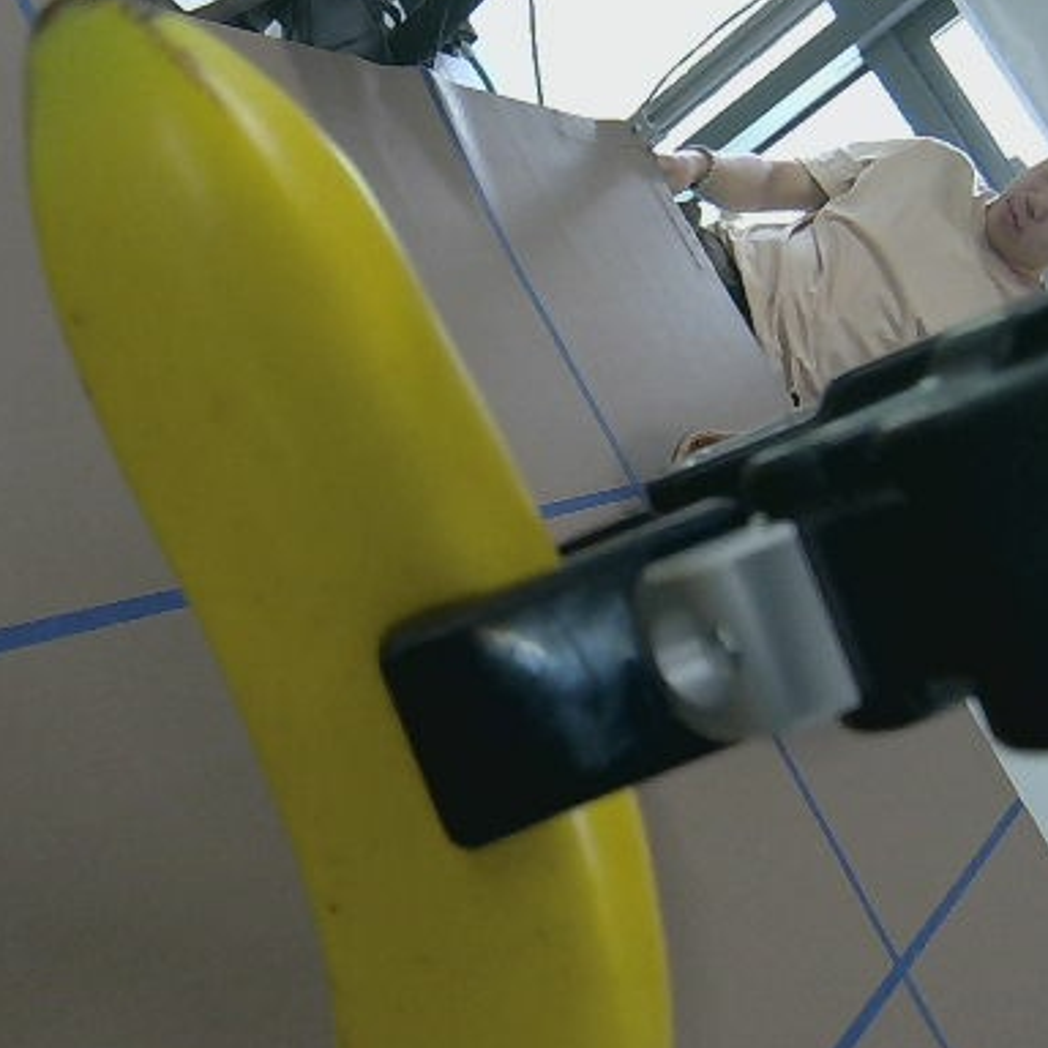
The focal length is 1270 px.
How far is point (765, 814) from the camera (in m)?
0.889
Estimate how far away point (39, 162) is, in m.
0.146
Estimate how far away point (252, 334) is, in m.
0.135
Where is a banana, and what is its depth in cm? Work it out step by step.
Position in the image: (309, 451)
Edges: (211, 638), (544, 531)
Apparent size = √((544 − 211)² + (638 − 531)²) = 350 px
True size ≈ 4.0 cm
Distance from the camera = focal length × true size / apparent size = 1270 × 4.0 / 350 = 14.5 cm
